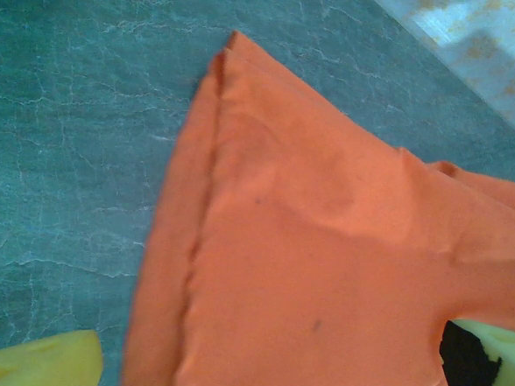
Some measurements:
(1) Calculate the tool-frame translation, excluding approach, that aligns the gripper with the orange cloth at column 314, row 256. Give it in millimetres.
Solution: Right by 38 millimetres, then down by 89 millimetres
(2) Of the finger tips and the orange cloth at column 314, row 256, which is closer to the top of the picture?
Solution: The orange cloth at column 314, row 256
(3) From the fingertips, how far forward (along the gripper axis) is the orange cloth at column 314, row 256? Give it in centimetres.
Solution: 17.6 centimetres
